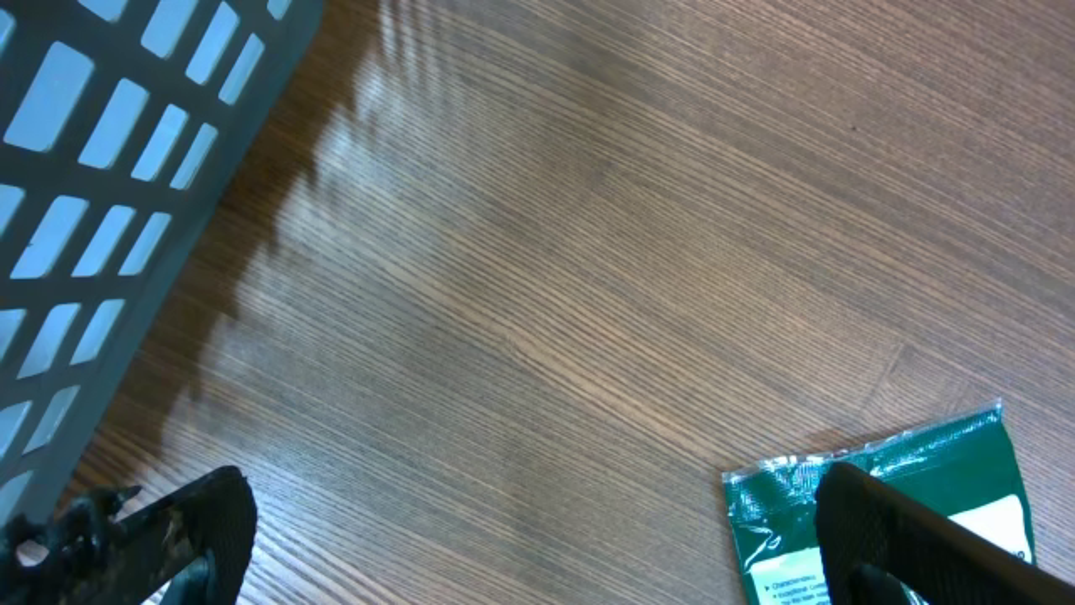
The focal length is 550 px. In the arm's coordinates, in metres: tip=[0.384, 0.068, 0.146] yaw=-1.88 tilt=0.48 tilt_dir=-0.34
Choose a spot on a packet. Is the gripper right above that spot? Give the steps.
Packet: pixel (946, 461)
Where the gripper would land: (532, 384)
Error right in the picture ≈ 0.193 m
Error up in the picture ≈ -0.034 m
Picture right, in the arm's axes = (cos(yaw), sin(yaw)) = (cos(-1.88), sin(-1.88)) = (-0.304, -0.953)
Picture up, in the arm's axes = (-sin(yaw), cos(yaw)) = (0.953, -0.304)
Move = error right · picture right + error up · picture up = 0.193 · (-0.304, -0.953) + (-0.034) · (0.953, -0.304) = (-0.091, -0.174) m
Target = tip + move = (0.384, 0.068) + (-0.091, -0.174) = (0.293, -0.106) m
Distance to move = √((-0.091)² + (-0.174)²) = 0.196 m
Lined up (within 0.02 m)? 0.196 ≥ 0.02, so no
